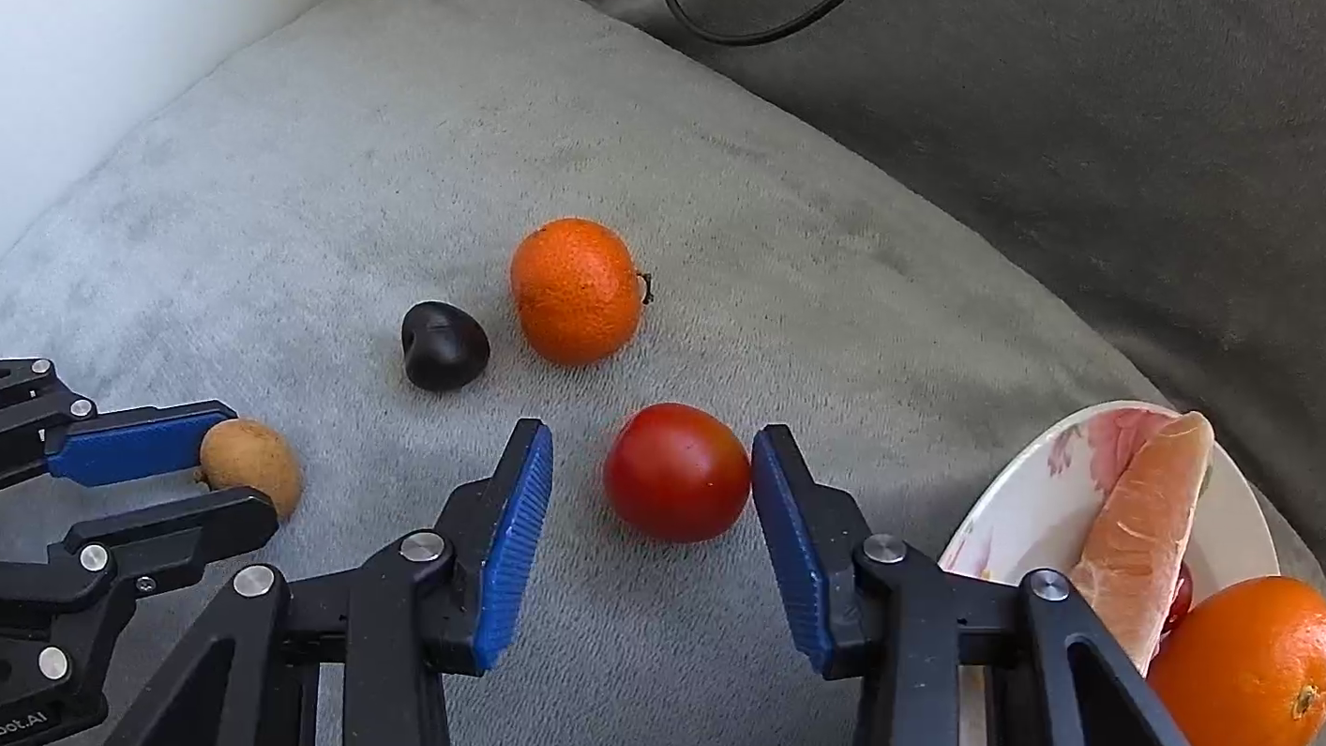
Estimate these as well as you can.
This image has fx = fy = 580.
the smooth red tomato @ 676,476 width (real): 3.1 cm
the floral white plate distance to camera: 11.1 cm
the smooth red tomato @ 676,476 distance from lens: 11.1 cm
